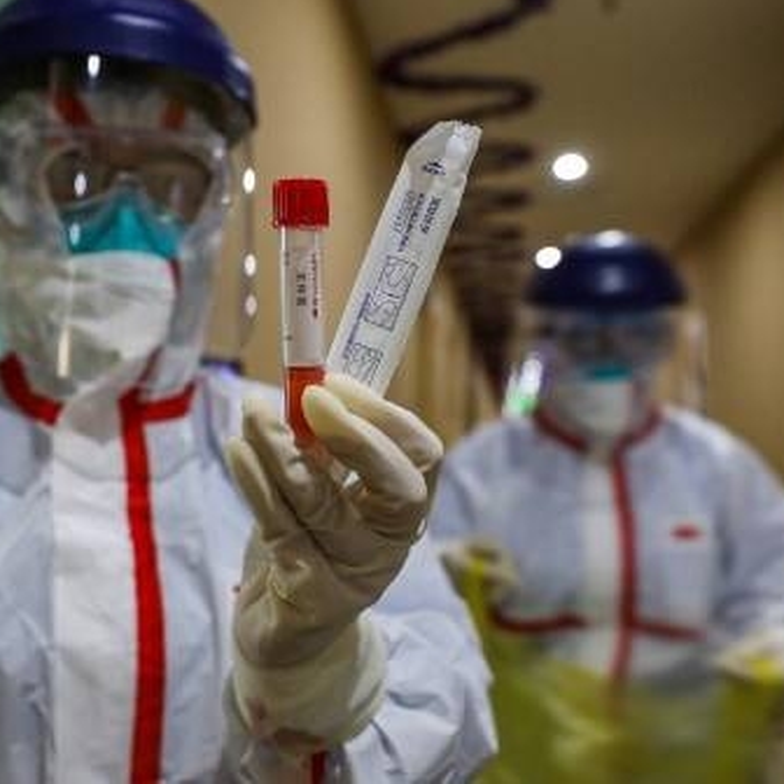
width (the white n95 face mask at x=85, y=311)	0.13 m
